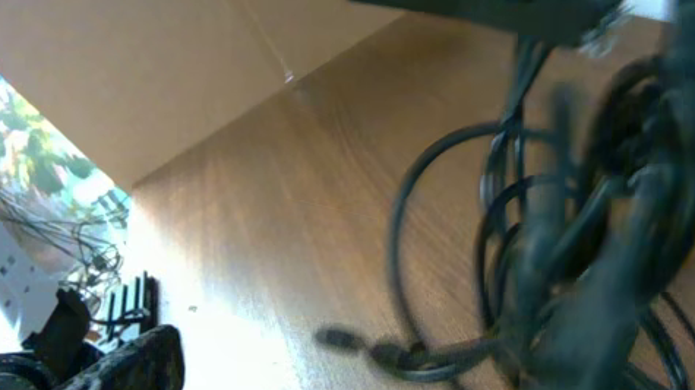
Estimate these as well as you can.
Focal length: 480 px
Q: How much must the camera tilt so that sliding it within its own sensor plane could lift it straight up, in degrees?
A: 35 deg
